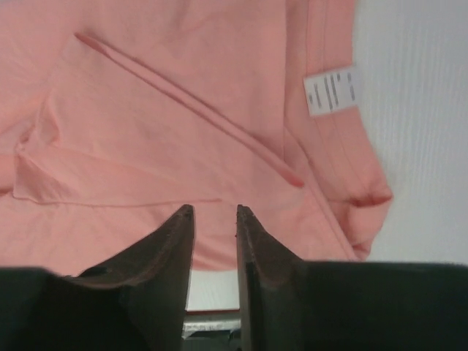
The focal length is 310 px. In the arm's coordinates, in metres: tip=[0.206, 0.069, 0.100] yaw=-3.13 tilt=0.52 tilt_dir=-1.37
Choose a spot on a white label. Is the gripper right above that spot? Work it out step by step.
White label: pixel (331, 91)
Going straight down, the gripper lands at: (230, 155)
Offset right in the picture ≈ 0.068 m
Offset up in the picture ≈ 0.046 m
Picture right, in the arm's axes = (cos(yaw), sin(yaw)) = (cos(-3.13), sin(-3.13)) = (-1.000, -0.012)
Picture up, in the arm's axes = (-sin(yaw), cos(yaw)) = (0.012, -1.000)
Move = offset right × picture right + offset up × picture up = 0.068 × (-1.000, -0.012) + 0.046 × (0.012, -1.000) = (-0.067, -0.047) m
Goal = tip + move = (0.206, 0.069) + (-0.067, -0.047) = (0.139, 0.022) m
Length of the move = √((-0.067)² + (-0.047)²) = 0.082 m
Lined up (within 0.02 m)? 0.082 ≥ 0.02, so no
